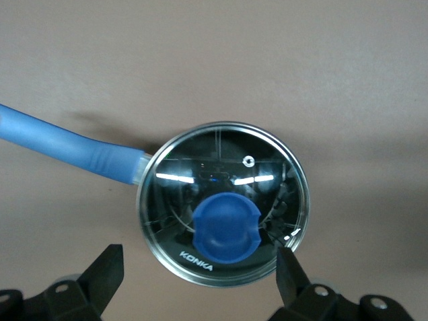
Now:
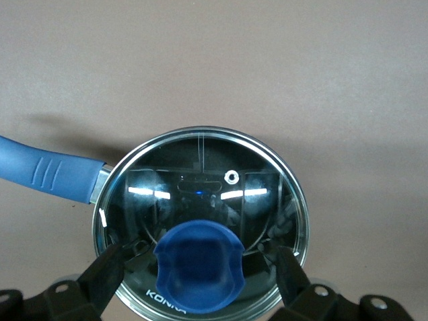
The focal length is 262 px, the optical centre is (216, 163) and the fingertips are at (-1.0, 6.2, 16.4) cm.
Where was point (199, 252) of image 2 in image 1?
[226, 217]
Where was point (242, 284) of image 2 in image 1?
[259, 241]
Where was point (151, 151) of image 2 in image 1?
[184, 141]
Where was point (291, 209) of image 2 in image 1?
[295, 187]
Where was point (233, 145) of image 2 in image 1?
[249, 137]
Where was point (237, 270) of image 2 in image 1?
[254, 230]
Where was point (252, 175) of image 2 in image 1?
[261, 163]
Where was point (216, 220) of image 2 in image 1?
[238, 193]
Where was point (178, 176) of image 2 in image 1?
[199, 164]
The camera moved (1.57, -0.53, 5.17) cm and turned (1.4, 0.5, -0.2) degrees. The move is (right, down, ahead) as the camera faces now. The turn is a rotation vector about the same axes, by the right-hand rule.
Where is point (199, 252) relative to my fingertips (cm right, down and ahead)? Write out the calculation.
Match in image 1: (226, 217)
Lens distortion: small
With the camera's turn undone = (226, 217) rotated by (-1.4, -0.5, 0.2) degrees = (224, 224)
Disparity in y = 224 - 252 = -28 px
Pixels from centre = 224 - 163 = 61 px
Depth = (focal length * move down - pixels from centre * move ahead) / disparity = (262 * (-0.53) - 61 * 5.17) / (-28) = (-138.86 - 315.37) / (-28) = -454.23 / (-28) = 16.2 cm
Right of the camera = (x - centre x) * depth / focal length = (199 - 216) * 16.2 / 262 = -1.1 cm
Down from the camera = (y - centre y) * depth / focal length = (252 - 163) * 16.2 / 262 = 5.5 cm
From the fingertips = (right, down, depth) - fingertips = (-1.1, 5.5, 16.2) - (-1.0, 6.2, 16.4) = (-0.1, -0.7, -0.2) cm
Between the fingers? yes
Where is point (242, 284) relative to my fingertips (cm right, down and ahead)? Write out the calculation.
Match in image 1: (259, 241)
Lens distortion: small
With the camera's turn undone = (259, 241) rotated by (-1.4, -0.5, 0.2) degrees = (257, 248)
Disparity in y = 248 - 284 = -36 px
Pixels from centre = 248 - 163 = 85 px
Depth = (focal length * move down - pixels from centre * move ahead) / disparity = (262 * (-0.53) - 85 * 5.17) / (-36) = (-138.86 - 439.45) / (-36) = -578.31 / (-36) = 16.1 cm
Right of the camera = (x - centre x) * depth / focal length = (242 - 216) * 16.1 / 262 = 1.6 cm
Down from the camera = (y - centre y) * depth / focal length = (284 - 163) * 16.1 / 262 = 7.4 cm
From the fingertips = (right, down, depth) - fingertips = (1.6, 7.4, 16.1) - (-1.0, 6.2, 16.4) = (2.6, 1.2, -0.3) cm
Between the fingers? maybe
